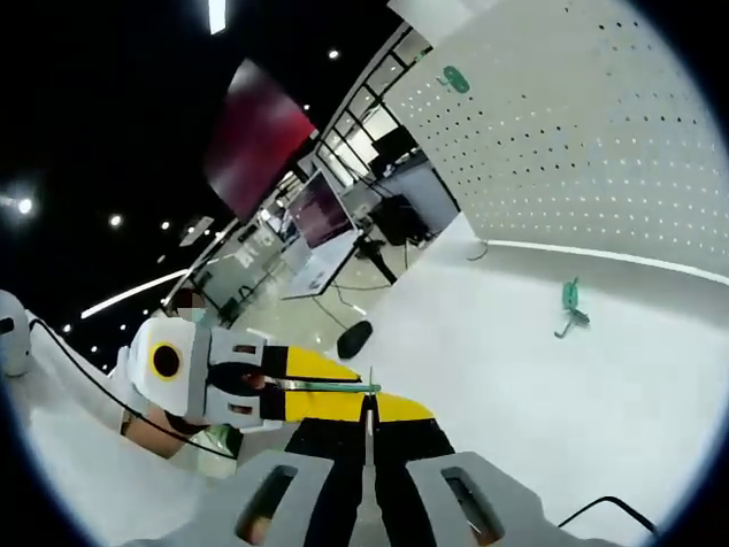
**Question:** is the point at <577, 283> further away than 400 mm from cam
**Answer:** No

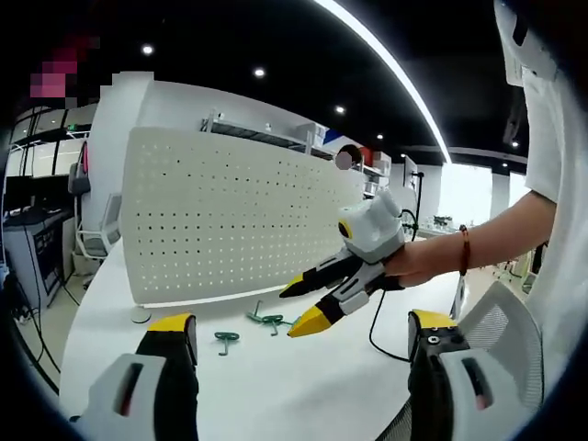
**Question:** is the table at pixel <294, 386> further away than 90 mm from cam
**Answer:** Yes

